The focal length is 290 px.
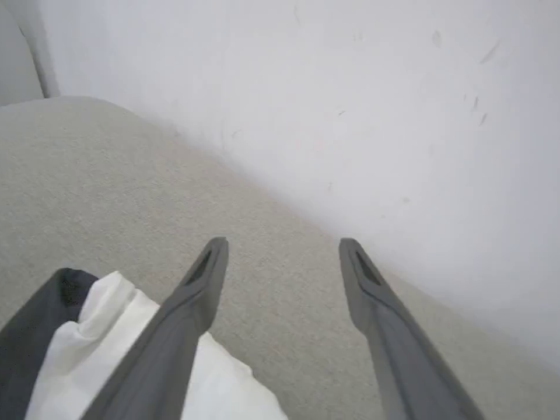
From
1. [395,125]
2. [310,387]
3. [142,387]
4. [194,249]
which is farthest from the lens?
[395,125]

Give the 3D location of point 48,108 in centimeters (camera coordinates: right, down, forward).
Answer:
(-37.9, -16.6, 46.2)

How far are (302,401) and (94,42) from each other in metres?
0.912

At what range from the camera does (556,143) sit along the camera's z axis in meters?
0.310

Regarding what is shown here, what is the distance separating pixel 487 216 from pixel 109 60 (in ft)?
2.915

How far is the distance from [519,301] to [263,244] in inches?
15.90

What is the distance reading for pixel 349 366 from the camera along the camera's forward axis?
0.832 feet

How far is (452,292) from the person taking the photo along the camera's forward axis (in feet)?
1.564

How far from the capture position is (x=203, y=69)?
554 mm

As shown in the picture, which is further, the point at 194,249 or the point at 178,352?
the point at 194,249

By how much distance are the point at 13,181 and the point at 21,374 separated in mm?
258

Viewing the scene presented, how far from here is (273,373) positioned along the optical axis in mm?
233

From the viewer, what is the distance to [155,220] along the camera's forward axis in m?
0.327

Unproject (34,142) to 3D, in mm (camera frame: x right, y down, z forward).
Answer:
(-334, -91, 383)

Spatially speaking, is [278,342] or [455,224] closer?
[278,342]

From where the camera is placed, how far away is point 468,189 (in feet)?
1.275

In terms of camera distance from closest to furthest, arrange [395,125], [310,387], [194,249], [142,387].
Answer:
[142,387] → [310,387] → [194,249] → [395,125]

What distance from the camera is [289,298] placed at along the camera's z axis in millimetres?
292

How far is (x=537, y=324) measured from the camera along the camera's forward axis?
419mm

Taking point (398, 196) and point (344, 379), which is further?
point (398, 196)

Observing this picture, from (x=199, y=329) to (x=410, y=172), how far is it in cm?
41.5

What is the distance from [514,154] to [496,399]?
275 millimetres

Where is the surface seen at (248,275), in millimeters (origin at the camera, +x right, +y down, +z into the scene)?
(-33, 68, 301)
